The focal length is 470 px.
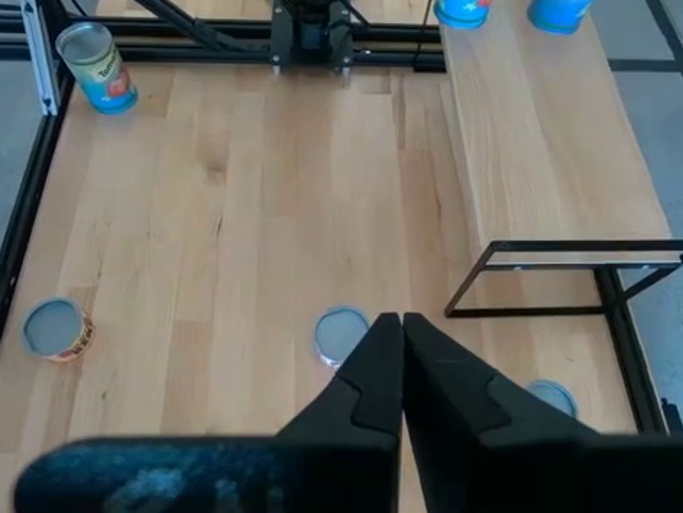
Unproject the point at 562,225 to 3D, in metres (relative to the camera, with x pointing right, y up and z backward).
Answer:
(0.218, 0.031, -0.456)

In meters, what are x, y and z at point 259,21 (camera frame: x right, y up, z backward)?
(-0.130, 0.375, -0.741)

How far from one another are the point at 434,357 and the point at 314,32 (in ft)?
2.321

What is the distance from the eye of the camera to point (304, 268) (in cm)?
58.4

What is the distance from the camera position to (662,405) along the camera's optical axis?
0.580m

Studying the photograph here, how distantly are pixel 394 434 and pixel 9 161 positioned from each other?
190.7 centimetres

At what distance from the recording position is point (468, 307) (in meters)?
0.572

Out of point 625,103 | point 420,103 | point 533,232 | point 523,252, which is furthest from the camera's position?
point 625,103

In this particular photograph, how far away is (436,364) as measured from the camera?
0.250ft

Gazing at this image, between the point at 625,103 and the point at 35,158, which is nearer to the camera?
the point at 35,158

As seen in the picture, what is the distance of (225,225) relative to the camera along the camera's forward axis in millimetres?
606

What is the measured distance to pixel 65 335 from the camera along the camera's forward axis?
506mm

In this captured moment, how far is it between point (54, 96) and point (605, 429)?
0.831 metres

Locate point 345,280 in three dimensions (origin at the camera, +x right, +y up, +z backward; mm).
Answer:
(5, -30, -580)

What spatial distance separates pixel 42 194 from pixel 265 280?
1.051 feet

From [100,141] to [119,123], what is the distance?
0.037 m

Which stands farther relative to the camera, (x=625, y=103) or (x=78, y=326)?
(x=625, y=103)

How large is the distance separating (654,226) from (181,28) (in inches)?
25.96

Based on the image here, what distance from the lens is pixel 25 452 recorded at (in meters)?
0.482

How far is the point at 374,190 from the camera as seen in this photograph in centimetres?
63.9

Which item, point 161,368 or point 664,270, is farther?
point 161,368

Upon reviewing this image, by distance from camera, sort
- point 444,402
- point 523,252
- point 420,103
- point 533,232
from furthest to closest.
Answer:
point 420,103, point 533,232, point 523,252, point 444,402

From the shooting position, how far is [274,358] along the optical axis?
53.5cm
